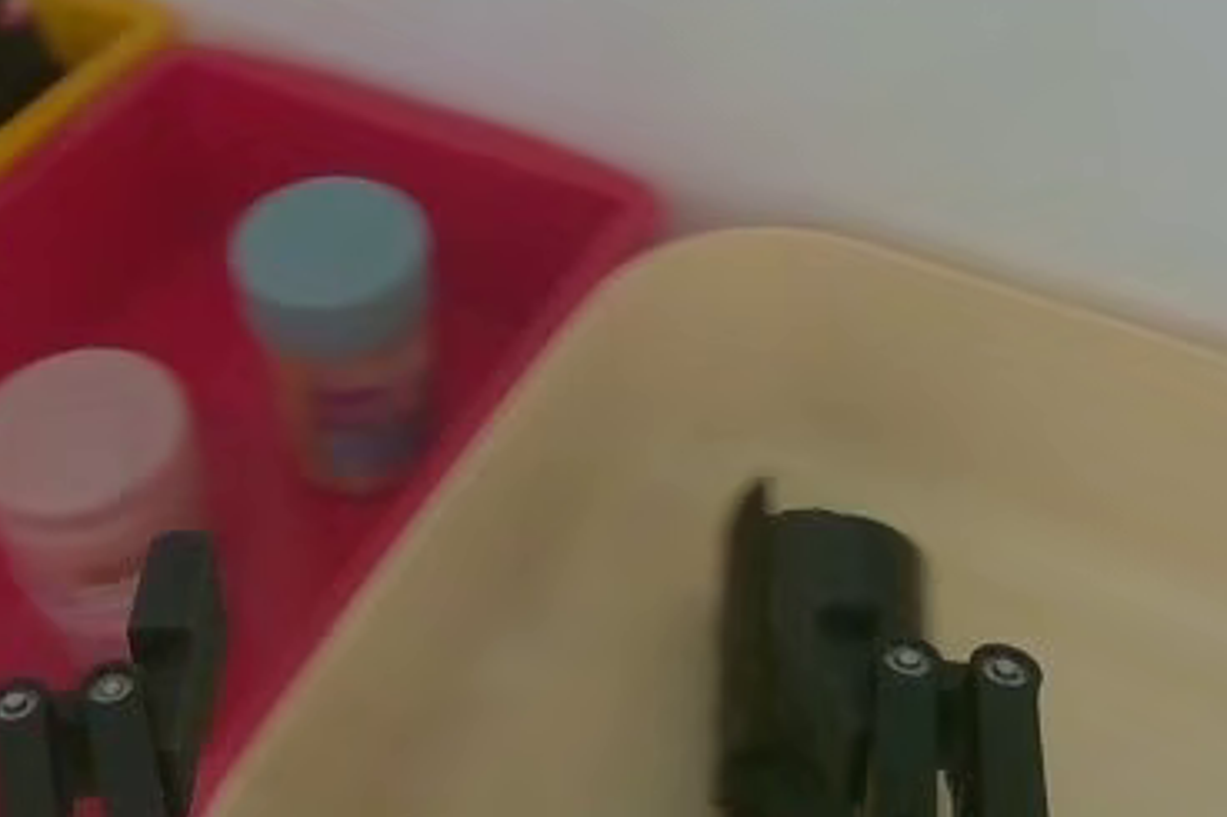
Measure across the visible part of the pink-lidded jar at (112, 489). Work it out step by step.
Real size ≈ 4.8 cm
Edges: (2, 545), (196, 448)
Apparent size = √((196 − 2)² + (545 − 448)²) = 217 px
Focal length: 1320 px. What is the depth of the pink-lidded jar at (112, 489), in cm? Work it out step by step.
Distance = focal length × real size ÷ apparent size = 1320 × 4.8 ÷ 217 = 29.2 cm
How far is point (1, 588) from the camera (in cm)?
36.5
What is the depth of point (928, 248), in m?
0.349
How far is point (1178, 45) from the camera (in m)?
0.279
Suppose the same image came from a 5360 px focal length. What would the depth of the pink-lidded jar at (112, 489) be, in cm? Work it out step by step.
Distance = focal length × real size ÷ apparent size = 5360 × 4.8 ÷ 217 = 118.6 cm
